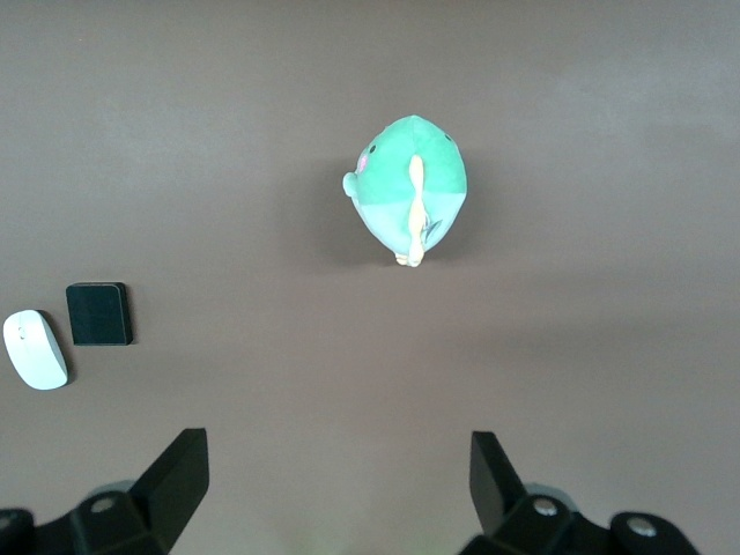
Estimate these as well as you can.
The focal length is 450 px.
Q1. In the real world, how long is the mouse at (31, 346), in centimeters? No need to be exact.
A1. 11 cm

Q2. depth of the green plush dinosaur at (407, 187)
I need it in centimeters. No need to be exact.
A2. 39 cm

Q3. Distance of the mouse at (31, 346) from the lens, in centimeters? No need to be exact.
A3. 58 cm

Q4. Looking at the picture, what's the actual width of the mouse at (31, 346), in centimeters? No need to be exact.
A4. 6 cm

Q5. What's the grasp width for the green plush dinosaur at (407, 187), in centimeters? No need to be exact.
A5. 11 cm

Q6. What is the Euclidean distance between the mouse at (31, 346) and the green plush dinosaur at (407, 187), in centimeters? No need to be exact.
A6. 54 cm

